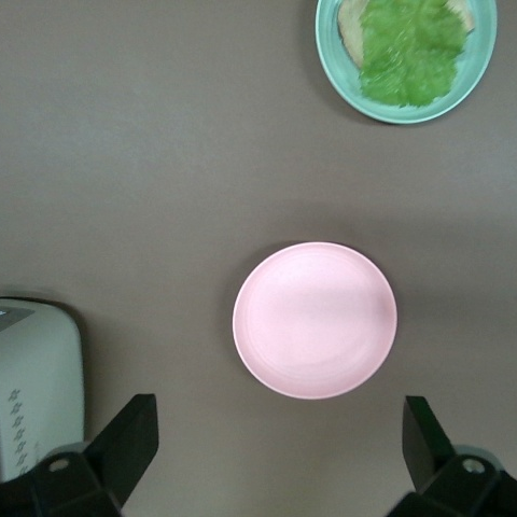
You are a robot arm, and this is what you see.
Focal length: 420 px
What is the two-direction offset between the gripper axis and the light blue plate at x=341, y=70? Tell me briefly.
Move the gripper 49 mm to the right and 247 mm up.

Can you confirm the jaws are lined up with the pale pink plate at x=316, y=318 to within 30 mm? Write 1 for yes and 0 for no.
0

If the hand keeps moving straight where it points, how far until the fingertips are level with the light blue plate at x=341, y=70? Tell me briefly.
316 mm.

Is the toaster less than 700 mm away from the gripper tips or not? Write 1 for yes and 0 for no.
1

How far is it, along the gripper's heading, from the fingertips to the pale pink plate at x=316, y=318? Tell me briefly.
359 mm.

